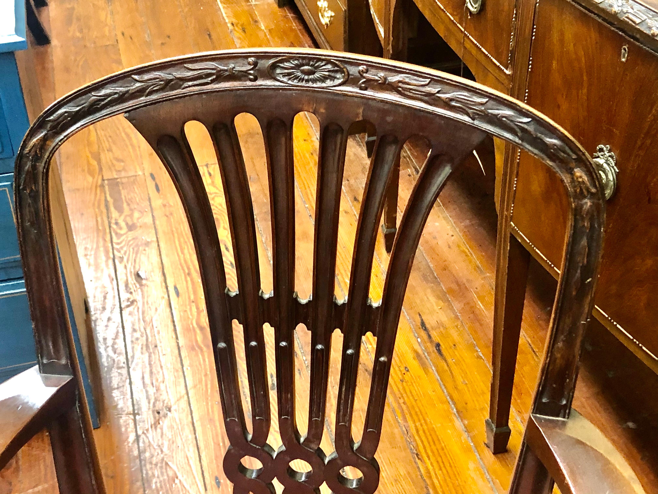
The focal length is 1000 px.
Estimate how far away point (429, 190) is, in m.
1.131
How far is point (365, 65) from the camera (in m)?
1.071
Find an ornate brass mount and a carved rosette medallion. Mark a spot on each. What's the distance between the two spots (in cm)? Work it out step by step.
Ornate brass mount: at (606, 168), depth ≈ 134.9 cm
Carved rosette medallion: at (309, 72), depth ≈ 108.8 cm
Gap across the image ≈ 40.3 cm
Depth gap = 134.9 - 108.8 = 26.1 cm
Distance = sqrt(gap across the image^2 + depth gap^2) = sqrt(40.3^2 + 26.1^2) = 48.0 cm
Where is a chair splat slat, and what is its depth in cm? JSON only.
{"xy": [325, 271], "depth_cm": 121.6}
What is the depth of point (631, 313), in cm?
137.9
